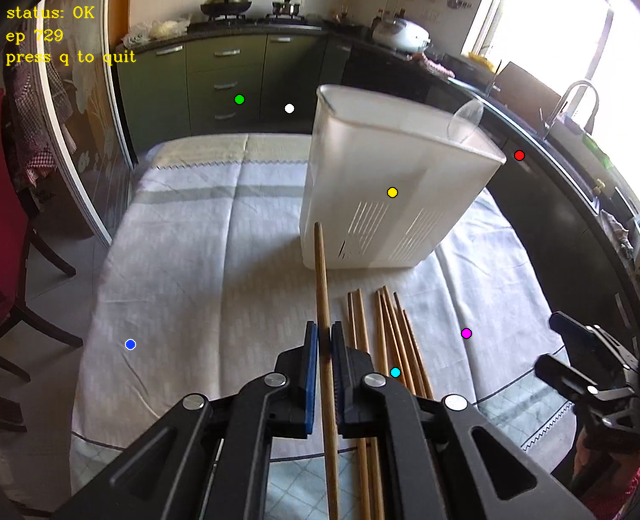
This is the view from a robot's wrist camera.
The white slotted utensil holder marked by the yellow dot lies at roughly 17cm from the camera.
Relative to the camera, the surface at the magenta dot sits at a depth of 24cm.
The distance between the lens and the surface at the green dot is 136cm.
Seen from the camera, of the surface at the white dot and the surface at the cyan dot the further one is the surface at the white dot.
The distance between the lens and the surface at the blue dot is 18cm.
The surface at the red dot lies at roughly 62cm from the camera.
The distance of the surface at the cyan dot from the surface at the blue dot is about 24cm.
